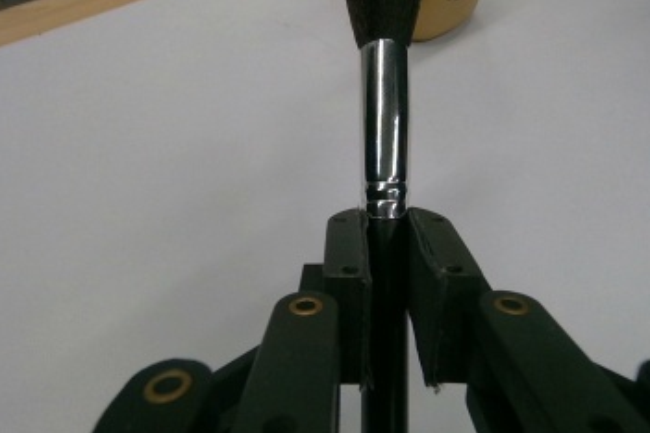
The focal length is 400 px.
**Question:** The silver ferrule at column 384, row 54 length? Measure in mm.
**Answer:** Approx. 39mm.

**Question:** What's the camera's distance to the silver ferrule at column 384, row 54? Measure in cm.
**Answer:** Approx. 8.7cm.

